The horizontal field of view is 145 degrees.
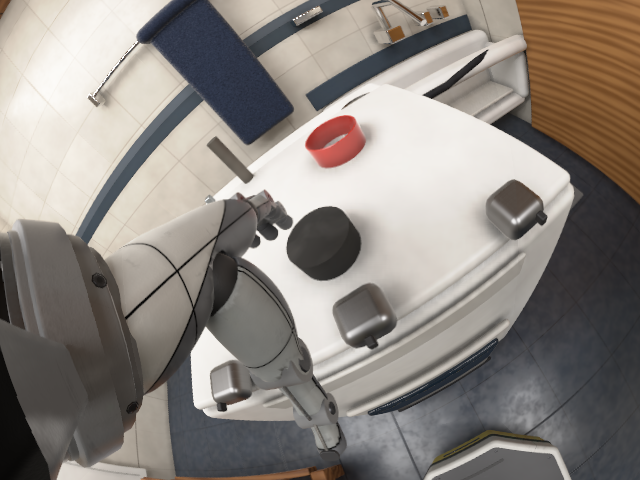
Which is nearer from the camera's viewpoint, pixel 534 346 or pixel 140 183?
pixel 534 346

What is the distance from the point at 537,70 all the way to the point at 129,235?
105.30 inches

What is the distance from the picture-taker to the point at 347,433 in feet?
2.85

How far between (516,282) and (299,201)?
36.4 cm

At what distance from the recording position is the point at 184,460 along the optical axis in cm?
110.6

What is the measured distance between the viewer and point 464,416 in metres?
0.68

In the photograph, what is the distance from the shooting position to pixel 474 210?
9.27 inches

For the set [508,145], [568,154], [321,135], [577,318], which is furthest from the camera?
[568,154]

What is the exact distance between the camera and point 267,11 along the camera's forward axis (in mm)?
821

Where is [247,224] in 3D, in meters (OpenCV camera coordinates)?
(-0.033, -0.007, 0.113)

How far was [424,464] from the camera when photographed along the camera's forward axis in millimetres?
640

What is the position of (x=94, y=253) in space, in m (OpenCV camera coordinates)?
(-0.059, 0.004, 0.048)

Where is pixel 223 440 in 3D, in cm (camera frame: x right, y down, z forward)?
(-57.9, 120.3, 110.1)

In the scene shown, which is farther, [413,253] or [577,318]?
[577,318]

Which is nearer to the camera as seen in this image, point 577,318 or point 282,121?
point 577,318

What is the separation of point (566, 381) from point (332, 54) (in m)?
1.80

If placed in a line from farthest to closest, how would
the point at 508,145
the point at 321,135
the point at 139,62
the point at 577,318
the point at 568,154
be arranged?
the point at 568,154 > the point at 139,62 > the point at 577,318 > the point at 321,135 > the point at 508,145

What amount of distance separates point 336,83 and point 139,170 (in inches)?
46.60

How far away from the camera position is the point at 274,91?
1.01 metres

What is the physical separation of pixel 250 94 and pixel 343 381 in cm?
115.6

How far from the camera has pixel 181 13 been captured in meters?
0.63

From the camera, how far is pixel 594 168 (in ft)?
2.54

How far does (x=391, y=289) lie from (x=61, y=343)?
24.9 cm
